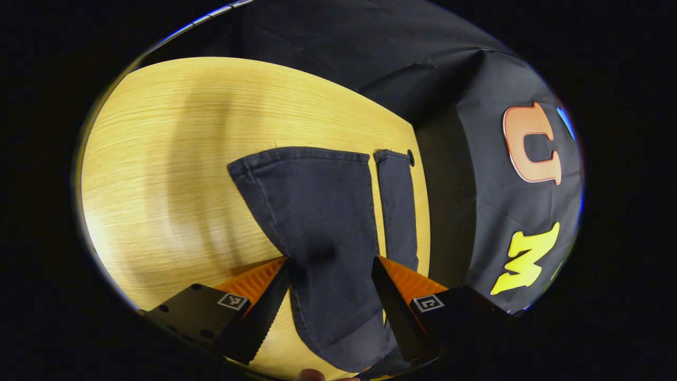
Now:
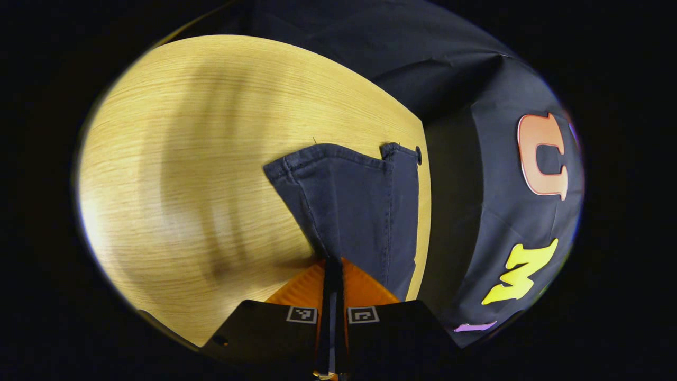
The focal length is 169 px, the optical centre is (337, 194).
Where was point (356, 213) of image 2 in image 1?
[353, 215]
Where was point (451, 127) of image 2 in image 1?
[440, 128]
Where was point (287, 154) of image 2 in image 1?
moved
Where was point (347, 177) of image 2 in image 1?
[341, 184]
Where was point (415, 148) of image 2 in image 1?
[407, 151]
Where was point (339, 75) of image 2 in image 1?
[326, 92]
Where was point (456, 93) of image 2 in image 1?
[441, 94]
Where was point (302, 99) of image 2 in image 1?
[295, 118]
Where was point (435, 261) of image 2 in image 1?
[439, 259]
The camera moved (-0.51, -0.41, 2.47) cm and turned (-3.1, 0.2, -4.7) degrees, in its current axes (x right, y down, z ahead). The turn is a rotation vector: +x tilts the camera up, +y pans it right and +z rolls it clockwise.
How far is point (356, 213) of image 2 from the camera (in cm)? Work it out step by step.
Same point in image 1: (353, 215)
Lens distortion: small
With the camera's turn undone = (353, 215) rotated by (3.1, -0.2, 4.7) degrees = (351, 207)
Parallax in y = 207 - 213 = -6 px, too small to triangulate
Depth by eye ≈ 19.9 cm
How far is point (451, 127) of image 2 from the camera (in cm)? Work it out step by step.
Same point in image 1: (440, 128)
Lens distortion: too large to triangulate
Depth by eye ≈ 42.9 cm
